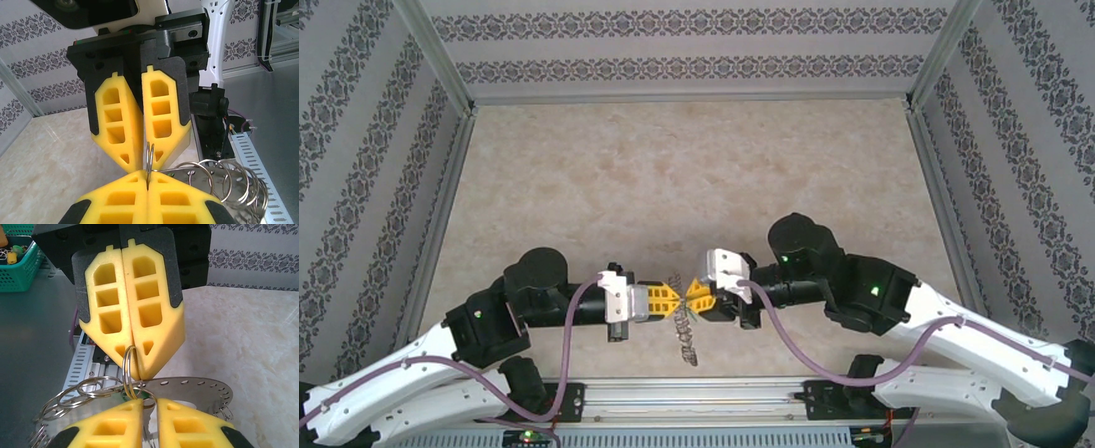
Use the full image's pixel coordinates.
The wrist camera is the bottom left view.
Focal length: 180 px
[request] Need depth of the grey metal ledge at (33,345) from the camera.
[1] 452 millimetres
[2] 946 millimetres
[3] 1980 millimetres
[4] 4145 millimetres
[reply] 1
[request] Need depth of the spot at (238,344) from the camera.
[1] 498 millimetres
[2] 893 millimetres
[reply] 1
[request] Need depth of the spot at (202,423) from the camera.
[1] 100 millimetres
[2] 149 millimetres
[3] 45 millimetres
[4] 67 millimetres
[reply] 4
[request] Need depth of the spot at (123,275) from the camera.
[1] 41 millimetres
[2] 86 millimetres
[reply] 2
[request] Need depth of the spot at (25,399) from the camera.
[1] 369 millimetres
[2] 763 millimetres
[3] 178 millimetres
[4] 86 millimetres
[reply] 1
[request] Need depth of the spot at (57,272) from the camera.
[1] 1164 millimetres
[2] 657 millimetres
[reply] 2
